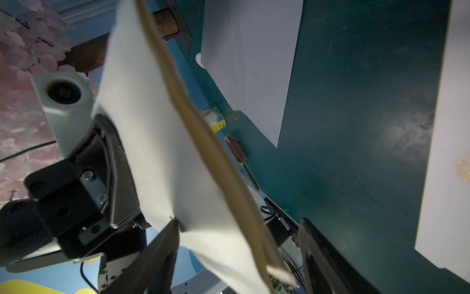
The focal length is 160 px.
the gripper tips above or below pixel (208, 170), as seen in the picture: below
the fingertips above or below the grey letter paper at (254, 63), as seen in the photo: below
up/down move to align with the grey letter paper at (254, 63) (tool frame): up: 0.072 meters
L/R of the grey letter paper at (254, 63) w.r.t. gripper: right
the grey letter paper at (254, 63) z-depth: 0.223 meters
